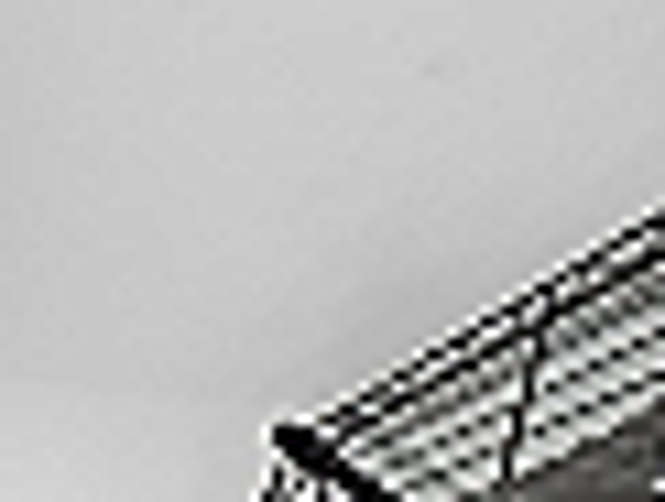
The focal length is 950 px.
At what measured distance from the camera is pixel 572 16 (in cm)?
55.8

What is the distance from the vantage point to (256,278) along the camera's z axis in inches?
31.61

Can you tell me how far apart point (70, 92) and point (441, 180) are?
295 mm

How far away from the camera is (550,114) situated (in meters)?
0.60

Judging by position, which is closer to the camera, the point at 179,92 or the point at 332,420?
the point at 179,92

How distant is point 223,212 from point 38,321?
1.075ft

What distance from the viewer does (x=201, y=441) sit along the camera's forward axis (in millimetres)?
1015

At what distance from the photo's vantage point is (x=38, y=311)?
0.96 meters

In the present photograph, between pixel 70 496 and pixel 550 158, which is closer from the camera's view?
pixel 550 158

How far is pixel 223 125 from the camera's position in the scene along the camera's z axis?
2.299 feet

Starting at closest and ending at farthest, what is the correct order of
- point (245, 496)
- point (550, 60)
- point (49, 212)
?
point (550, 60) < point (49, 212) < point (245, 496)

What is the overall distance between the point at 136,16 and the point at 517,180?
0.924 ft

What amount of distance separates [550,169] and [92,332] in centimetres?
51.7

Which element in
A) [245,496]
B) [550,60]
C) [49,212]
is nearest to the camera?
[550,60]

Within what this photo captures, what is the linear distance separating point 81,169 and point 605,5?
1.430 feet

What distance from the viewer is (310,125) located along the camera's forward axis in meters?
0.67

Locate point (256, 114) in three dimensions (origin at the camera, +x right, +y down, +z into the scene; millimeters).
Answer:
(-56, -97, 681)

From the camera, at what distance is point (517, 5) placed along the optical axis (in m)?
0.56

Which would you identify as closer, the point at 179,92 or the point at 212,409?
the point at 179,92

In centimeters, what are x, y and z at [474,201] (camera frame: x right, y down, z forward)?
(9.3, -3.3, 66.9)

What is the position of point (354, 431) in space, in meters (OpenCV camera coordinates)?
(0.018, 0.169, 0.904)

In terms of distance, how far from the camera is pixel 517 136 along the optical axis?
0.62 m

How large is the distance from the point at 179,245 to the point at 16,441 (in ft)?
1.76
